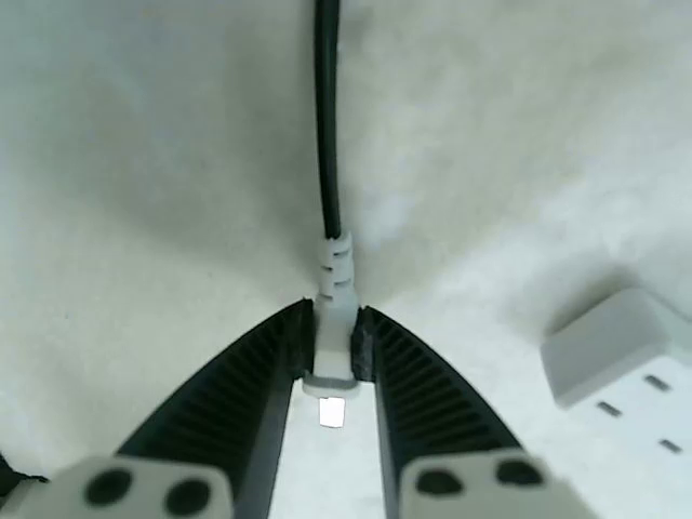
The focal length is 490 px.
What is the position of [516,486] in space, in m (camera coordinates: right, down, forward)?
(0.024, 0.034, 0.073)

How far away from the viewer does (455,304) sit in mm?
125

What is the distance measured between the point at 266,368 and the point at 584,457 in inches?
4.33

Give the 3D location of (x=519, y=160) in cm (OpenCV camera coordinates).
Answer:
(3.4, -2.0, 10.0)

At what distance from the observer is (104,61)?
99mm

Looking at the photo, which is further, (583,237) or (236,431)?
(583,237)

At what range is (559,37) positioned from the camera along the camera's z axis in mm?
86

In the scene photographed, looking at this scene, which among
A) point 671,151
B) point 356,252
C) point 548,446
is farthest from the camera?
point 548,446

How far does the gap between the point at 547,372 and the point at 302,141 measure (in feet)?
0.268

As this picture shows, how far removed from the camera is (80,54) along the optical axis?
9.9 cm

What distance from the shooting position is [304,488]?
185 millimetres

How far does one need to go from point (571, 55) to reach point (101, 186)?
10.5 centimetres

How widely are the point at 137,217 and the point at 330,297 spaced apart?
5.2cm

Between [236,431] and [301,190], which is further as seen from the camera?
[301,190]

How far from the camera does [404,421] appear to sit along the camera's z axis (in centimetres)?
9.3

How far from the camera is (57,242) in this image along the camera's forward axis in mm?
129

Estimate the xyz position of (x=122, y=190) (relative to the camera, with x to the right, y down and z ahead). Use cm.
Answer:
(-5.6, -1.6, 11.7)

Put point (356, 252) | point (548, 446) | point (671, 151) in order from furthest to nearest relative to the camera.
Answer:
point (548, 446)
point (356, 252)
point (671, 151)

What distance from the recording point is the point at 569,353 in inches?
4.66

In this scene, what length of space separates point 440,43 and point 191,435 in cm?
8.3

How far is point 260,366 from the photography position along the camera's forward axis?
0.351 feet

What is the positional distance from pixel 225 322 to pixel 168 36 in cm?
7.6

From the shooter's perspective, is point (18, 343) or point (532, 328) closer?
point (532, 328)
